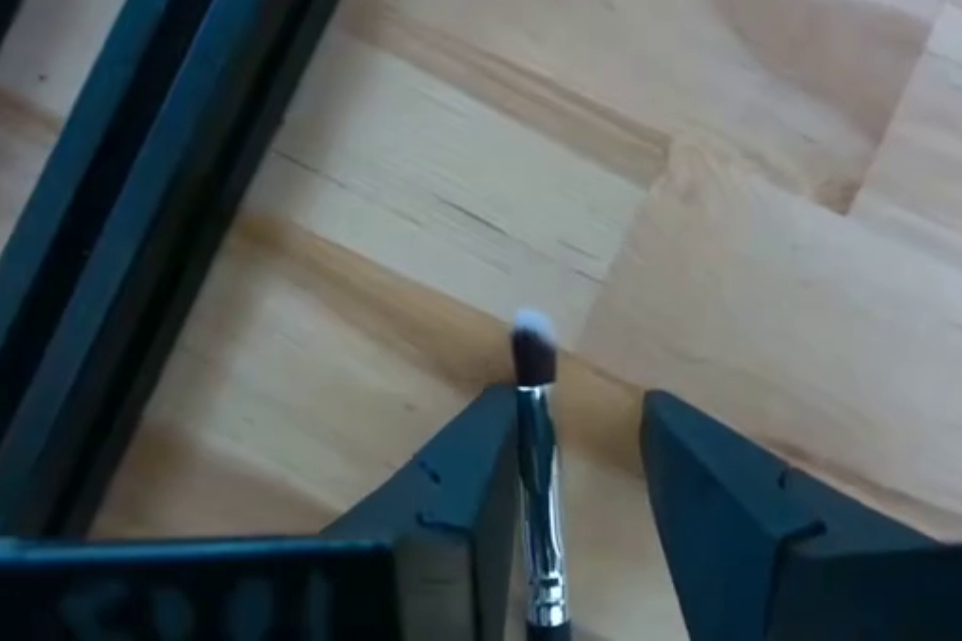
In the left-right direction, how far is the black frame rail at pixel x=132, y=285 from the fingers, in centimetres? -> 7.4 to the left
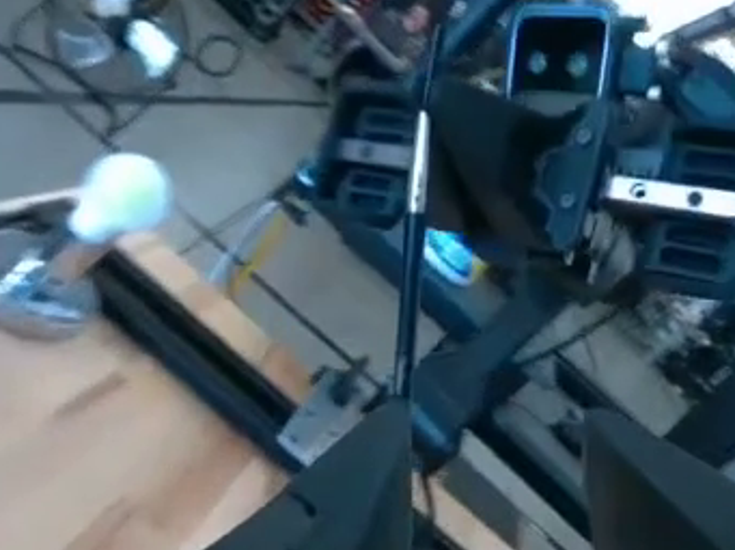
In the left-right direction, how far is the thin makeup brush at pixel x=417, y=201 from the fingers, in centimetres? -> 2.0 to the left
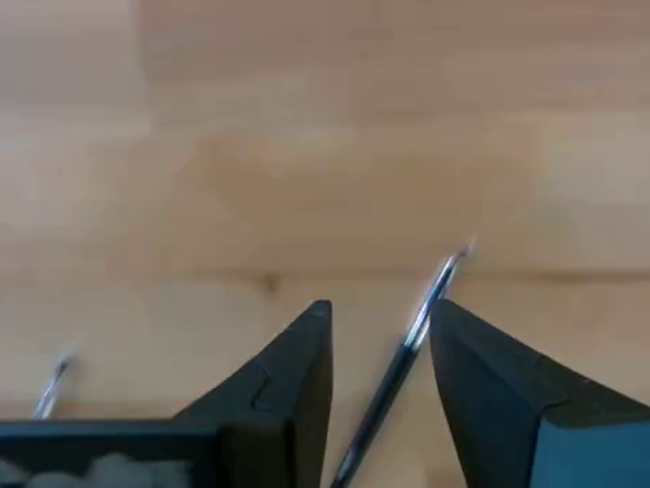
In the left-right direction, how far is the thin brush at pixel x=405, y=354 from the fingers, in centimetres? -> 1.0 to the right
